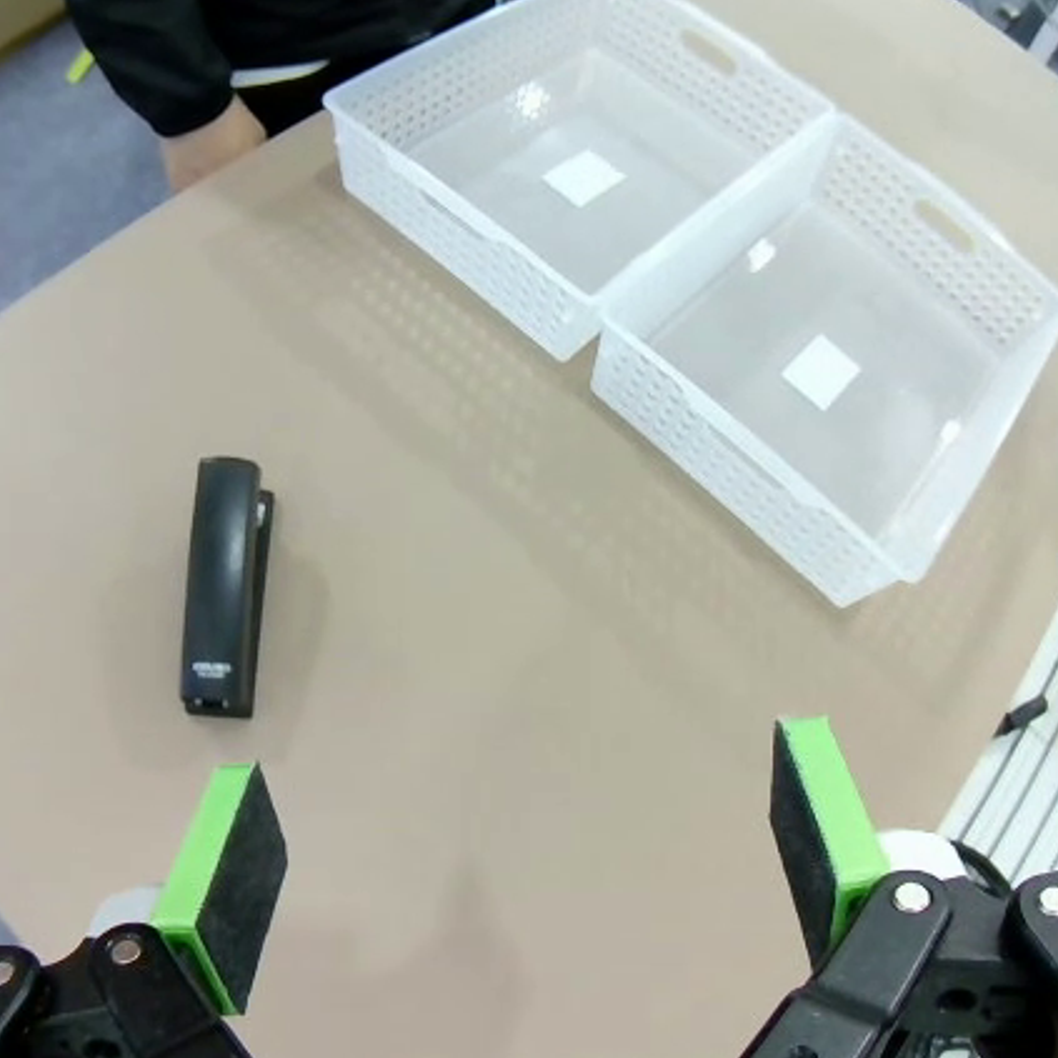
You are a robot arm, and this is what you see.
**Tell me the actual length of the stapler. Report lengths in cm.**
The longest side of the stapler is approximately 11.9 cm.

